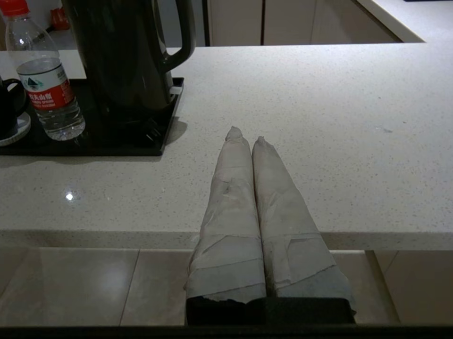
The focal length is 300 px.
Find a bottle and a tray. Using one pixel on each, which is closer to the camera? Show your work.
Bottle: at (29, 41), depth ≈ 40.7 cm
Tray: at (140, 140), depth ≈ 46.5 cm
Compare the depths: 40.7 < 46.5
Closer: bottle
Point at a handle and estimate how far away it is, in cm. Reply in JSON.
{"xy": [173, 60], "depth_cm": 48.4}
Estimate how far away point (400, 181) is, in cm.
40.3
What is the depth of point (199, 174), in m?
0.417
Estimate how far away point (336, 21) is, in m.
1.445
